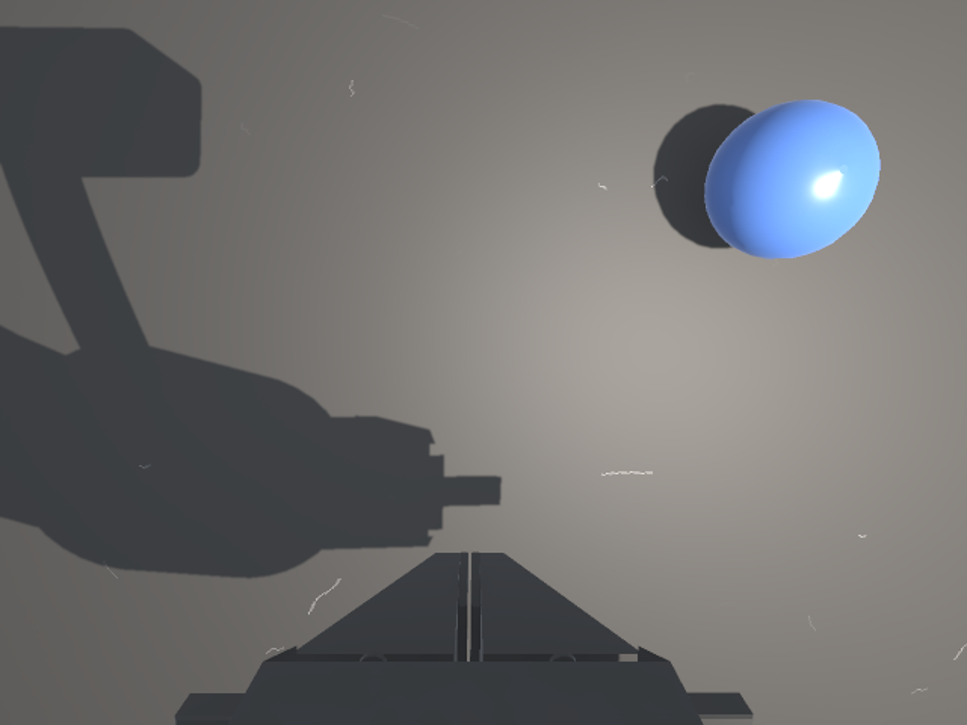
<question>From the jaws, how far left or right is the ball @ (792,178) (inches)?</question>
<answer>Right by 3.2 inches.</answer>
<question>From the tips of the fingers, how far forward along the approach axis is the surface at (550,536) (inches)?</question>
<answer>1.6 inches.</answer>
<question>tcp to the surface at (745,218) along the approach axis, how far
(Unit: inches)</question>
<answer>0.4 inches.</answer>
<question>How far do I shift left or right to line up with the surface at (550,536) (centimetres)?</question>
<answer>Right by 2.9 centimetres.</answer>
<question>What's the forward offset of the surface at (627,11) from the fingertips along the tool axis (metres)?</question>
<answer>0.036 metres.</answer>
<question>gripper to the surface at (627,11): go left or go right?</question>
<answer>Right.</answer>
